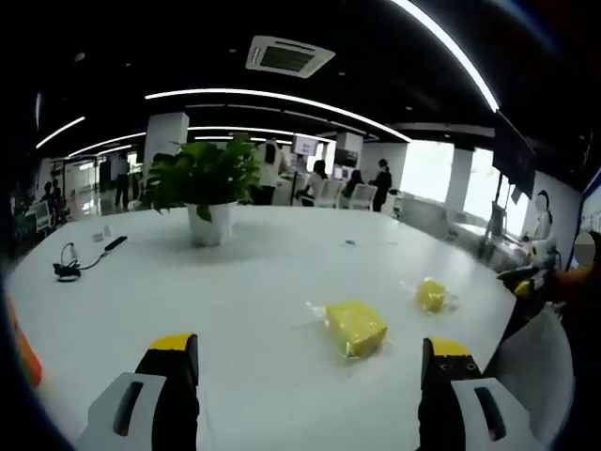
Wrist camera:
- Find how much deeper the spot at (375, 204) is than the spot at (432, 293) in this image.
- 3379 millimeters
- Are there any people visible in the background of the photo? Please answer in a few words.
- Yes, several people.
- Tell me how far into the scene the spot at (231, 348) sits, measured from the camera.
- 244 millimeters
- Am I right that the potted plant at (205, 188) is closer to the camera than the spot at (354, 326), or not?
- No
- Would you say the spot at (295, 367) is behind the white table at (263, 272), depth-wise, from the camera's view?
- No
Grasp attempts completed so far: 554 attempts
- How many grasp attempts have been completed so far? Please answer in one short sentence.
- So far, 554 grasp attempts have been completed.
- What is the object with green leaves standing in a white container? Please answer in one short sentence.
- It is a potted plant.
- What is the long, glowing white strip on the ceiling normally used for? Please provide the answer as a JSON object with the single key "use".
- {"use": "lighting the room"}
